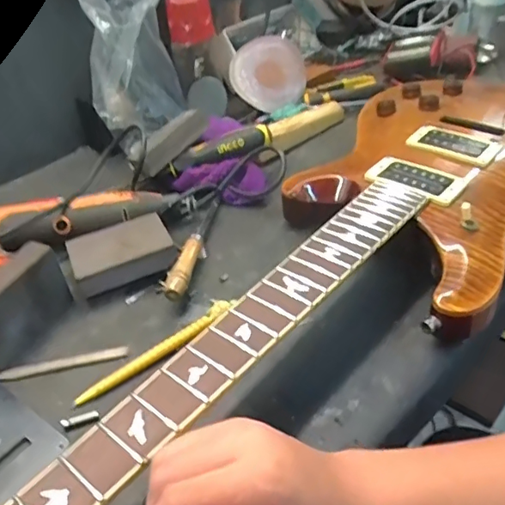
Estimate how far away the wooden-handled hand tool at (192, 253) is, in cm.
56.4
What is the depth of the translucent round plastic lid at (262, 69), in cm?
77.9
